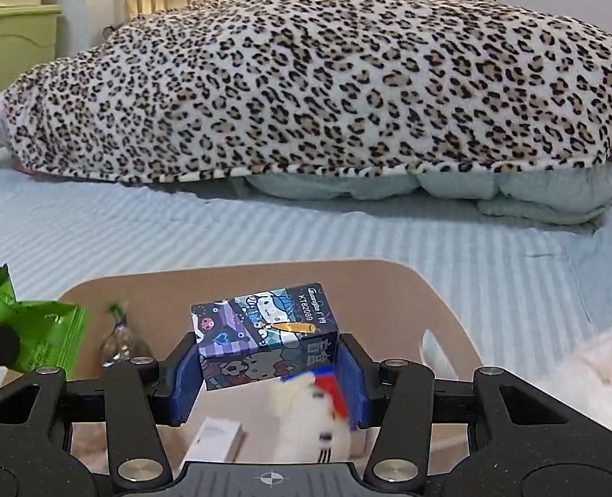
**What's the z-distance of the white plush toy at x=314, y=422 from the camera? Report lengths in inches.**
10.1 inches

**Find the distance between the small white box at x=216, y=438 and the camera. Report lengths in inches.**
12.5 inches

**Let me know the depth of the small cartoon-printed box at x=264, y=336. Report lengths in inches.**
5.1 inches

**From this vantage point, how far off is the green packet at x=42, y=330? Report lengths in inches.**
6.8 inches

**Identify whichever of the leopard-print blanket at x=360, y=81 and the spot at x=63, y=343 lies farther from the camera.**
The leopard-print blanket at x=360, y=81

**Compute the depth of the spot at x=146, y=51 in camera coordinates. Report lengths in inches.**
30.2 inches

